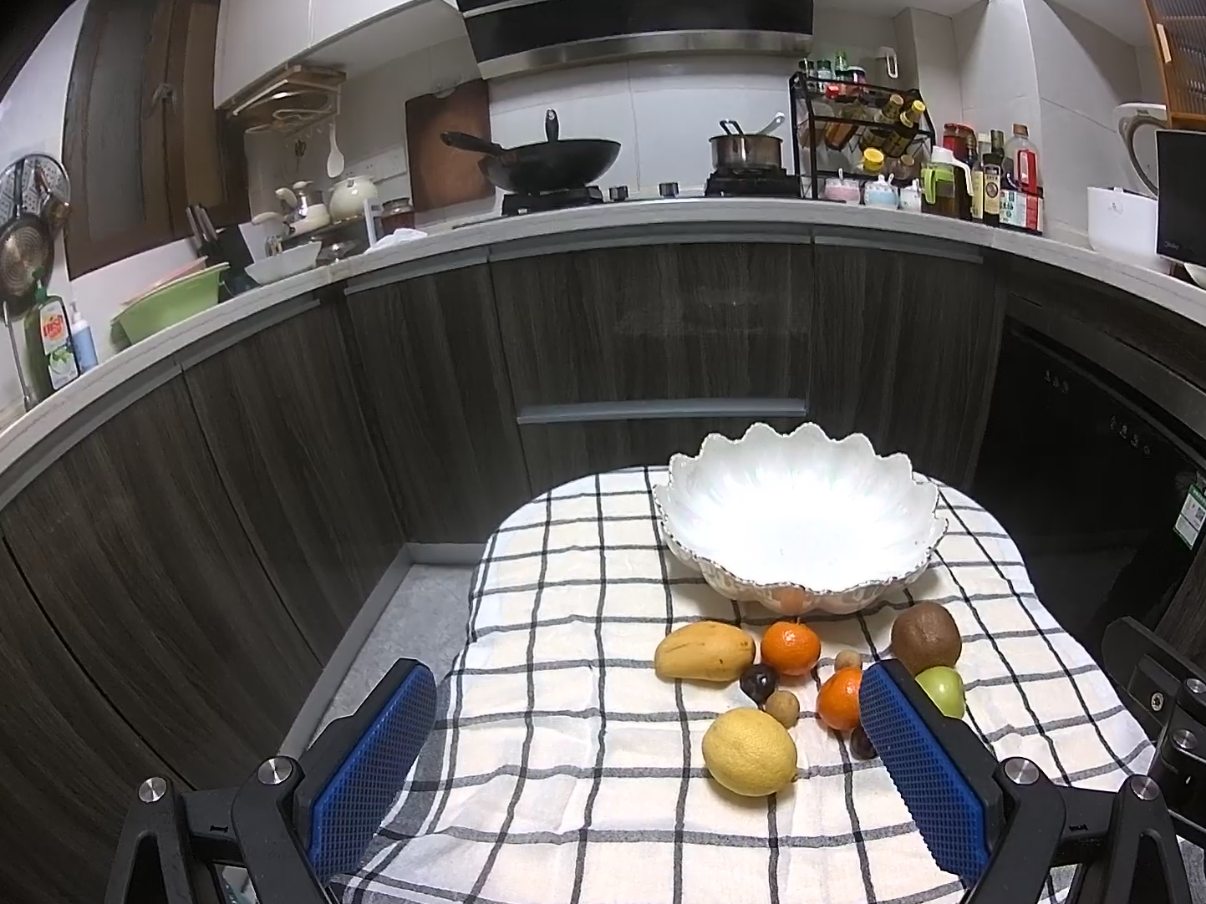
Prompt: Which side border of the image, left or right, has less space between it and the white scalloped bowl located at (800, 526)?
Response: right

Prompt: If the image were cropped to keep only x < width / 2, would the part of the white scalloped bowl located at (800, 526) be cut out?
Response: yes

